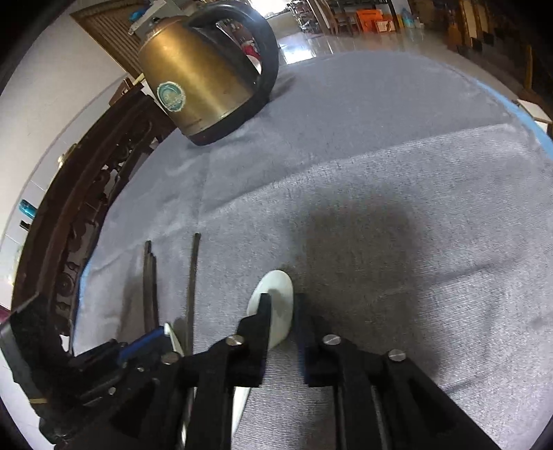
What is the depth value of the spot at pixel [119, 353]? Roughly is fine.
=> The depth is 122 mm.
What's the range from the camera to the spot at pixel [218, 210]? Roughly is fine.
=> The camera is 200 mm from the spot at pixel [218, 210].
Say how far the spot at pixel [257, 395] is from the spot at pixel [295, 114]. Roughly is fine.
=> 280 mm or so.
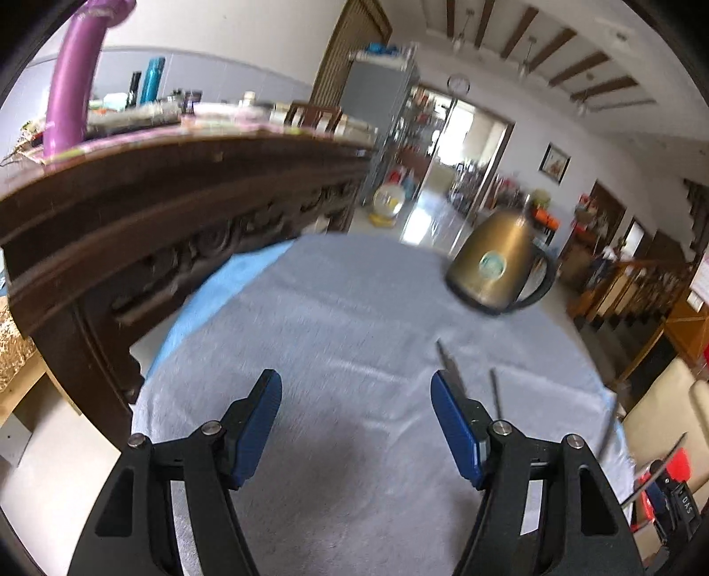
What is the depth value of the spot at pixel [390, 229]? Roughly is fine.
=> The depth is 2615 mm.
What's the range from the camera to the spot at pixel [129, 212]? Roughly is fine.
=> The camera is 175 mm from the spot at pixel [129, 212].
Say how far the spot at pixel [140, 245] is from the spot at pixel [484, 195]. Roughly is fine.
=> 4866 mm or so.
